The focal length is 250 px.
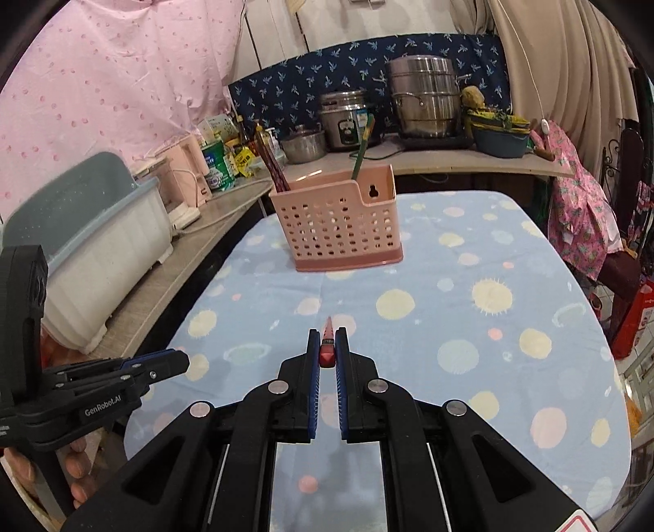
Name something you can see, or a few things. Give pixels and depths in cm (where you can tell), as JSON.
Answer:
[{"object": "blue spotted cloth", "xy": [469, 287], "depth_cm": 31.8}, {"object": "grey-and-white dish rack", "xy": [102, 237]}, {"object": "single red chopstick", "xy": [328, 346]}, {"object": "pink perforated utensil holder", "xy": [339, 221], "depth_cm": 36.8}, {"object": "pink appliance", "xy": [186, 184], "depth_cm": 69.3}, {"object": "blue basin", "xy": [498, 141], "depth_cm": 61.5}]

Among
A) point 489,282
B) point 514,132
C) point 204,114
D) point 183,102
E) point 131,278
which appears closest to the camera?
point 489,282

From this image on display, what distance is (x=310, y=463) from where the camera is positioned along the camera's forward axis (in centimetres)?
19.7

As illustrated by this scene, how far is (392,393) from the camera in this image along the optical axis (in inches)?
2.72

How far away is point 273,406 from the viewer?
0.067m

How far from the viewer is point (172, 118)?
734 mm

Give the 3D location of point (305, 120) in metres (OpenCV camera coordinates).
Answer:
(-0.125, -0.817, 1.168)

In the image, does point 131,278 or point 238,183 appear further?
point 238,183

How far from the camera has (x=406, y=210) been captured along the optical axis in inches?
20.82

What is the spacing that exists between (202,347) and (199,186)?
0.623m

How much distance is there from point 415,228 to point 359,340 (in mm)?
269

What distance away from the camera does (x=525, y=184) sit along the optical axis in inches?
26.80

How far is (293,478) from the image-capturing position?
7.31 inches

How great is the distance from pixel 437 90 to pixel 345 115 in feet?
1.236

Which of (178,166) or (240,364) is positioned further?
(178,166)

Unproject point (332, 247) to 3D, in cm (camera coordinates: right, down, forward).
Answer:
(0.5, -4.3, 39.9)

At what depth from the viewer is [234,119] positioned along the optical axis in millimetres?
1179

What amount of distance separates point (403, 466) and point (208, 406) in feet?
0.181
